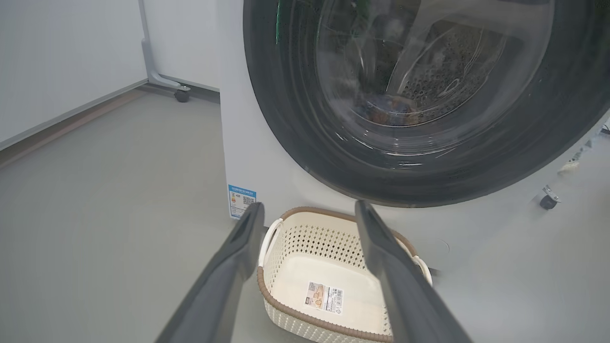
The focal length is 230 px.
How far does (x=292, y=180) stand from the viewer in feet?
1.47

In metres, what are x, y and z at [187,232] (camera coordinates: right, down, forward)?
(-0.284, 0.160, 0.550)

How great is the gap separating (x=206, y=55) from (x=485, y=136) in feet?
3.24

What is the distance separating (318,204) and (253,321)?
0.25m

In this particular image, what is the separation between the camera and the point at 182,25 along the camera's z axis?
0.87 meters

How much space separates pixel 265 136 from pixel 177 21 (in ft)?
2.68

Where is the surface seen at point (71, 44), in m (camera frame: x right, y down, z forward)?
(-0.761, -0.397, 0.699)

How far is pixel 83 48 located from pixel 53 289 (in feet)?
2.52

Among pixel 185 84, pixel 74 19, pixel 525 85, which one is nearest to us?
pixel 525 85

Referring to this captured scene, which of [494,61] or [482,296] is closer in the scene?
[494,61]

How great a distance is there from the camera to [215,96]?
1.07 metres

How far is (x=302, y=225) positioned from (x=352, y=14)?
0.38 m

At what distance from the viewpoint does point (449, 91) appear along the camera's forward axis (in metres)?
0.34

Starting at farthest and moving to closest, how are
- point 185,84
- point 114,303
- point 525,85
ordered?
point 185,84, point 114,303, point 525,85

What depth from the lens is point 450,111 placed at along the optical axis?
1.161 feet

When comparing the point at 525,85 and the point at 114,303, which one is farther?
the point at 114,303

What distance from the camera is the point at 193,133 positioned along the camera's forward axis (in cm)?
87.3

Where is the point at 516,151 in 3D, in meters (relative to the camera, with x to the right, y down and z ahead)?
(0.290, -0.020, 0.305)

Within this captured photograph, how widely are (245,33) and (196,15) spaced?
761mm

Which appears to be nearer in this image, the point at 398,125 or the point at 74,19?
the point at 398,125

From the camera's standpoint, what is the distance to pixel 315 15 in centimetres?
28.7

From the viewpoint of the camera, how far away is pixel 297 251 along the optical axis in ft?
1.73

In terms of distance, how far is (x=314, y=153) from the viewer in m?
0.36
